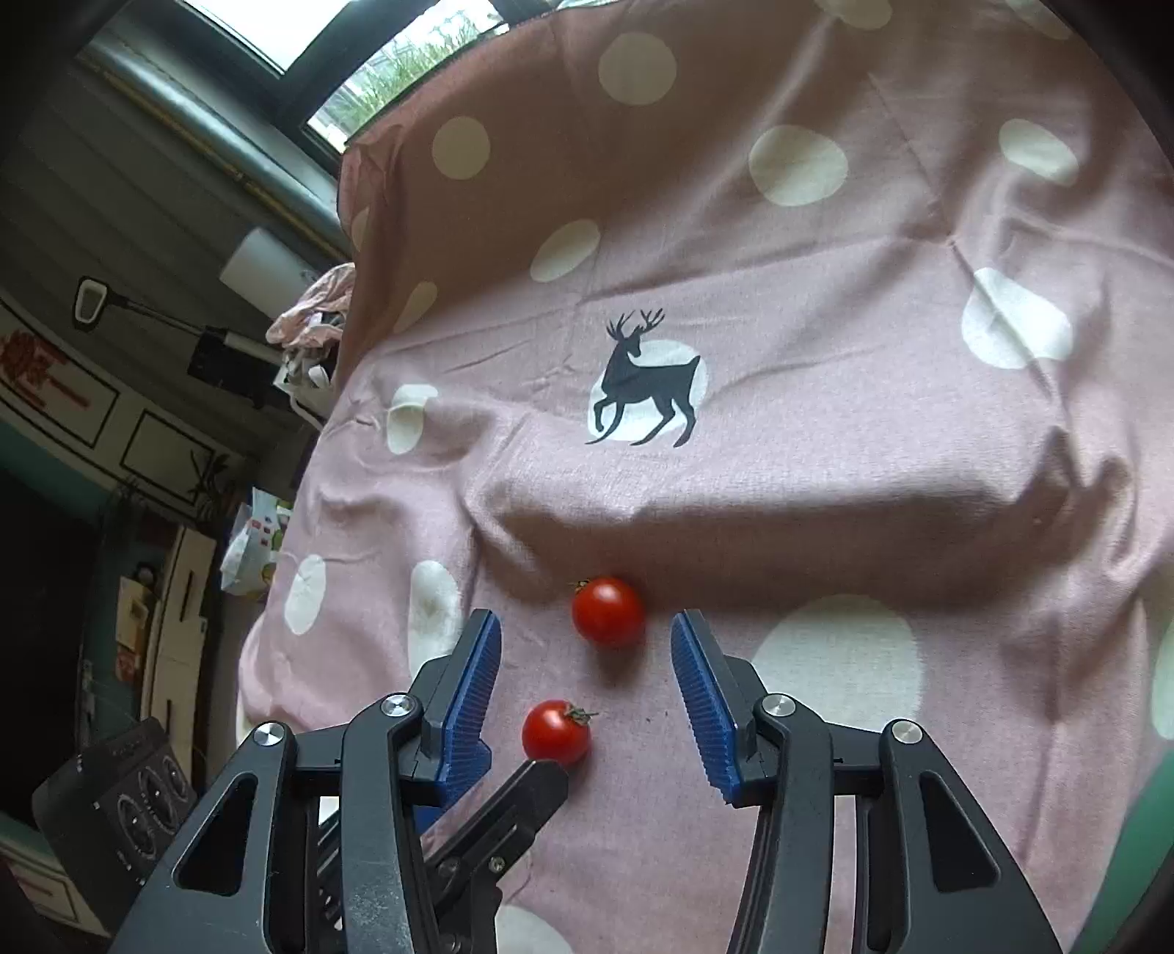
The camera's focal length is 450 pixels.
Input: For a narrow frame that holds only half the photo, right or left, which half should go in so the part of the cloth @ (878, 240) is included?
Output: Right.
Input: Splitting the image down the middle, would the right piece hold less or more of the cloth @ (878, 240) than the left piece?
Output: More.
